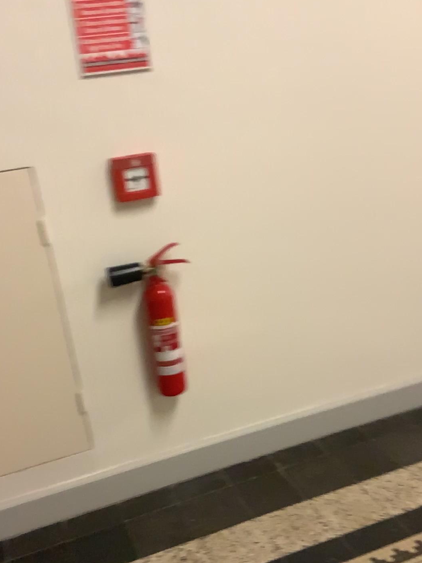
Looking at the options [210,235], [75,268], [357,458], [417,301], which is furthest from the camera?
[417,301]

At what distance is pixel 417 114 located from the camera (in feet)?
7.73

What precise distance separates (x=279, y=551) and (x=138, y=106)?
1.45 m

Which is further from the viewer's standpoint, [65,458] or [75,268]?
[65,458]

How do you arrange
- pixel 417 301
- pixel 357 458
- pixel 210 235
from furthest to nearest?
pixel 417 301 > pixel 357 458 > pixel 210 235

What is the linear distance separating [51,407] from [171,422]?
446 millimetres

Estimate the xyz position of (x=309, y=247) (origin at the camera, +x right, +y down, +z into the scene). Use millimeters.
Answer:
(358, -122, 2348)

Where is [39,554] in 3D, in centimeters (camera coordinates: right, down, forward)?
(-57, 90, 207)

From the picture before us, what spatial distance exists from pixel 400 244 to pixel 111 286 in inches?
44.2

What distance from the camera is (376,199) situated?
239 centimetres

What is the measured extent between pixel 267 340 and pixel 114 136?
0.93 meters

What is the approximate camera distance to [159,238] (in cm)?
215

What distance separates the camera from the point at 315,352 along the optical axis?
248 cm

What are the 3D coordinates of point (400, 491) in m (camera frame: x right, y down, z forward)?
(0.65, 0.72, 2.19)

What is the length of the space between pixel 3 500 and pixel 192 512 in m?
0.65

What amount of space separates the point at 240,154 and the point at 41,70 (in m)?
0.68

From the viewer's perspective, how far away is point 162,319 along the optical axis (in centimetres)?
214

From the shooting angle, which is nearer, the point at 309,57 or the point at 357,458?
the point at 309,57

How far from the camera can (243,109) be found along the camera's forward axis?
6.98ft

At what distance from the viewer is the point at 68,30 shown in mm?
1875

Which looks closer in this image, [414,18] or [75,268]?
[75,268]

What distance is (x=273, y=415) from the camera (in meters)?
2.48

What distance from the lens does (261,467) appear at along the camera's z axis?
7.93 feet
